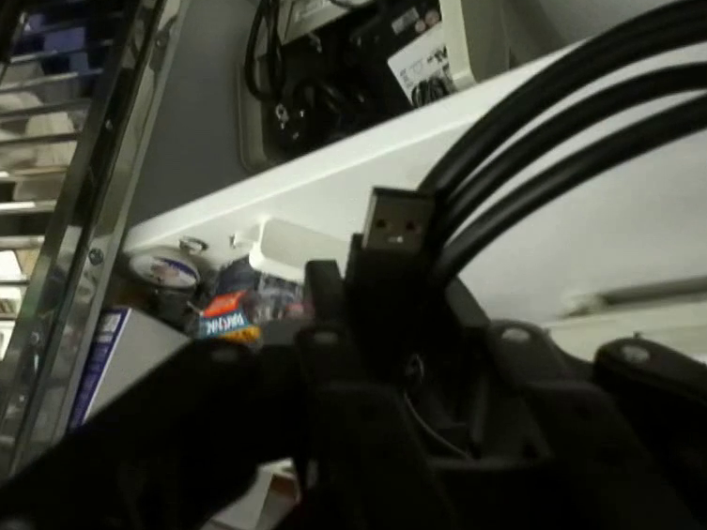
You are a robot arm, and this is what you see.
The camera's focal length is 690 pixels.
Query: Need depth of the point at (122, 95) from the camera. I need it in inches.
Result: 18.5 inches.
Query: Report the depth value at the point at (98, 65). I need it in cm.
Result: It's roughly 49.3 centimetres from the lens.
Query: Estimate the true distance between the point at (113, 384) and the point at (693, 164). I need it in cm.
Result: Roughly 31.8 centimetres.
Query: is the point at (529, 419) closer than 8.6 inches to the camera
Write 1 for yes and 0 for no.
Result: 1
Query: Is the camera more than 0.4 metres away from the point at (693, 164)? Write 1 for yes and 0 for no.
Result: 0
